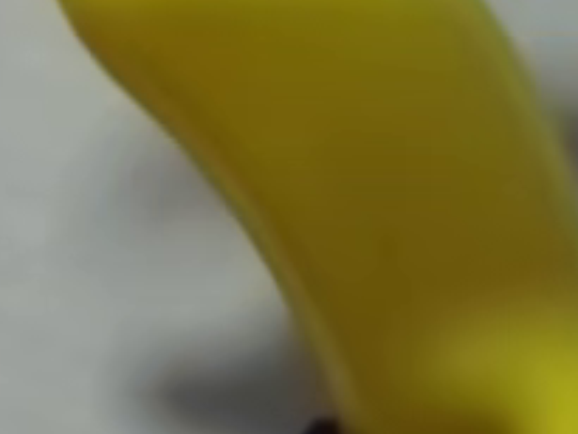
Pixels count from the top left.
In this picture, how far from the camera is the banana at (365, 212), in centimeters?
about 9.9 centimeters
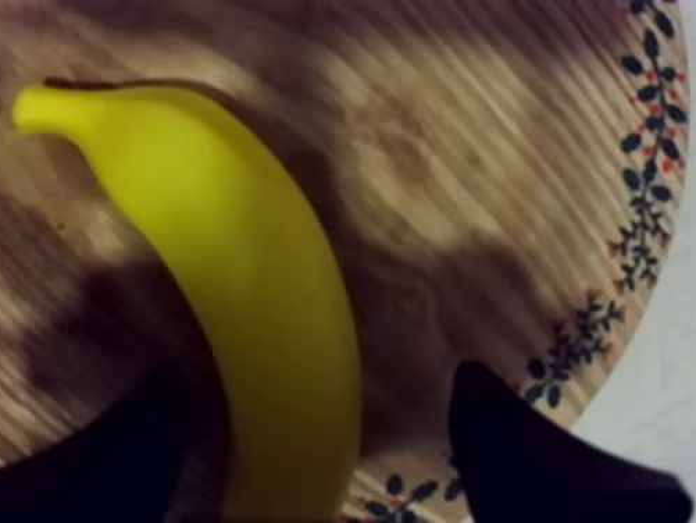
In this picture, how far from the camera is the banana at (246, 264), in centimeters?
about 10.1 centimeters
